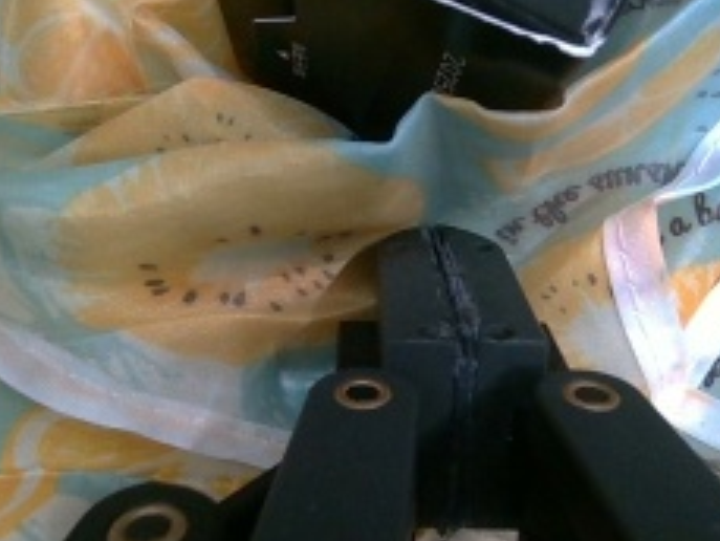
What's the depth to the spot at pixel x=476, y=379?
3.0 inches

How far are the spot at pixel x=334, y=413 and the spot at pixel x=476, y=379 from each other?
0.7 inches

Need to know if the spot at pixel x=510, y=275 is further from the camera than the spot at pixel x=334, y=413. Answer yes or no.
yes

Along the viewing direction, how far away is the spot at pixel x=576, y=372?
2.9 inches

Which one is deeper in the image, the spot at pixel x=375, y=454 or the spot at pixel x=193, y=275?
the spot at pixel x=193, y=275

